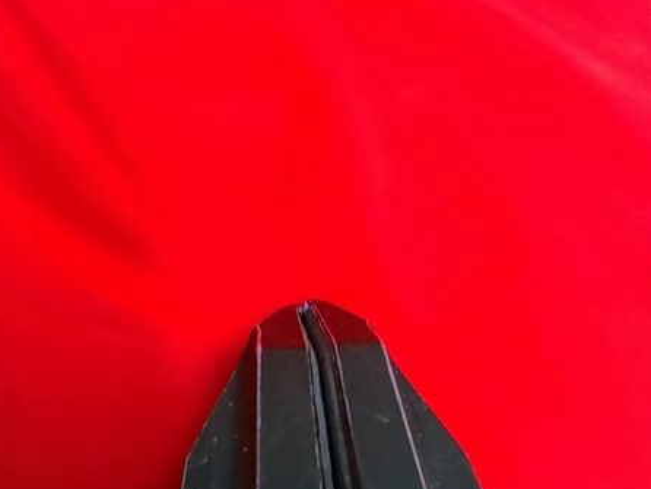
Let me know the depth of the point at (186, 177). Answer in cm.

~10.6 cm.

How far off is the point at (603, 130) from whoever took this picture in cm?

~13.5 cm.

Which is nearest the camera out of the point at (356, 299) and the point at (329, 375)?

The point at (329, 375).

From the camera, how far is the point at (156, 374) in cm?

~8.9 cm.

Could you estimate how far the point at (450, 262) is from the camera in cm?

~11.2 cm.

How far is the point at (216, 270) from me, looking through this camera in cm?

~10.0 cm.

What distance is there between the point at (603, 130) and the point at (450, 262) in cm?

~5.4 cm.

